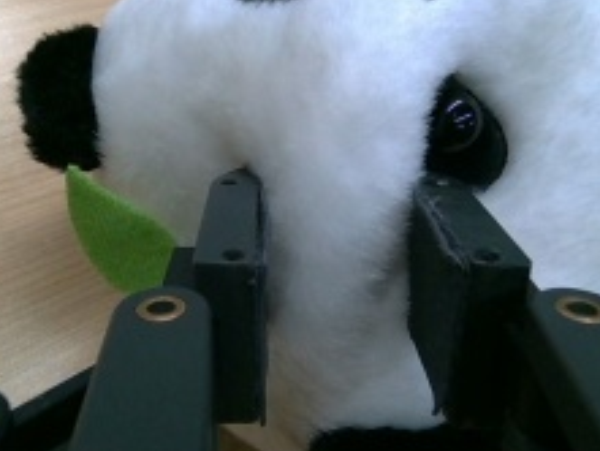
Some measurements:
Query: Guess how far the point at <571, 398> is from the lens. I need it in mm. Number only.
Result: 60
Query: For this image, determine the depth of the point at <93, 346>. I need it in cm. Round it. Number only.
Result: 15
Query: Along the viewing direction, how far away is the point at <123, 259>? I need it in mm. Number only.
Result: 135
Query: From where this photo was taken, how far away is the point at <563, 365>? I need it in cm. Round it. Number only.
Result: 6
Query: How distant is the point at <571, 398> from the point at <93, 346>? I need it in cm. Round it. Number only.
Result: 12
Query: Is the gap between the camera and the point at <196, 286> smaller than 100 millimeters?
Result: Yep
